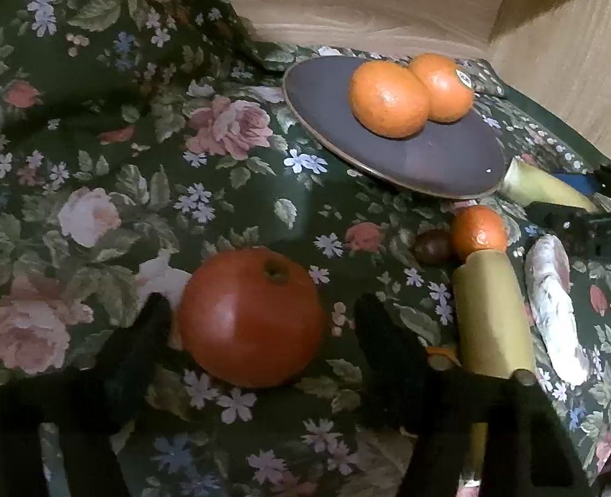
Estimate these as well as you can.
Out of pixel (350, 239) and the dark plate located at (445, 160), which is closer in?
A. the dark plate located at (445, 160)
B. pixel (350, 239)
B

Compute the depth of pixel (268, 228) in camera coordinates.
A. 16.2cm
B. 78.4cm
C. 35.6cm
A

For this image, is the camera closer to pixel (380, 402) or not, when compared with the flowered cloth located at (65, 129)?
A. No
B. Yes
B

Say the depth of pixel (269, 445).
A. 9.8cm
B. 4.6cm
A

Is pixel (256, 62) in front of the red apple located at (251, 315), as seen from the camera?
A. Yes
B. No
B

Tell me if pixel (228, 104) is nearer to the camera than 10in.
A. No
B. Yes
B

